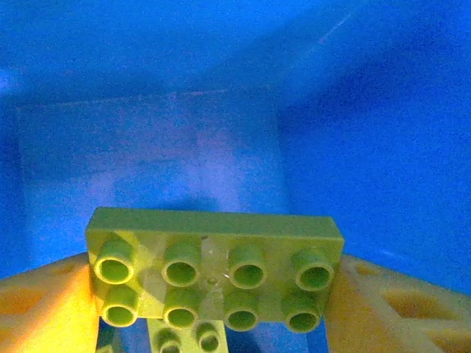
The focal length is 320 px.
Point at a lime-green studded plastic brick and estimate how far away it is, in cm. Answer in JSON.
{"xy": [183, 268], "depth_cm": 8.0}
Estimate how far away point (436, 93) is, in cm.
8.2
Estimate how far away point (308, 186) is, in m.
0.146
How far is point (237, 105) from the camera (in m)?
0.160
